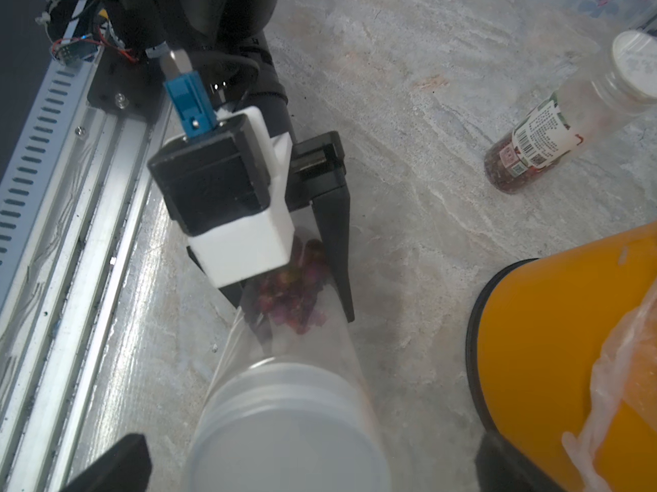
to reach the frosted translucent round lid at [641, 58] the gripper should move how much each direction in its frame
right 27.2 centimeters, then up 10.0 centimeters, then forward 26.9 centimeters
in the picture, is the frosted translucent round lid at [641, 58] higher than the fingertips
yes
